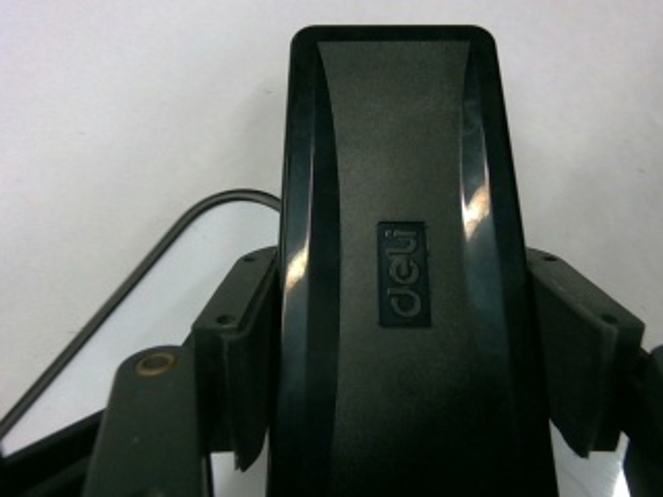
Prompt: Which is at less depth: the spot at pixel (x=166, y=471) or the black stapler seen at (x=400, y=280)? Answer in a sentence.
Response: Looking at the spot at pixel (x=166, y=471) and the black stapler seen at (x=400, y=280), what sits nearer the lens is the spot at pixel (x=166, y=471).

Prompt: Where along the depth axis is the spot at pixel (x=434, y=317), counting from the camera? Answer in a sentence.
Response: From where the picture was taken, the spot at pixel (x=434, y=317) is about 0.077 m away.

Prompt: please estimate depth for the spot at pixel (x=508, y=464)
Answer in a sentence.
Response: Measured from the camera, the spot at pixel (x=508, y=464) is 0.070 m away.

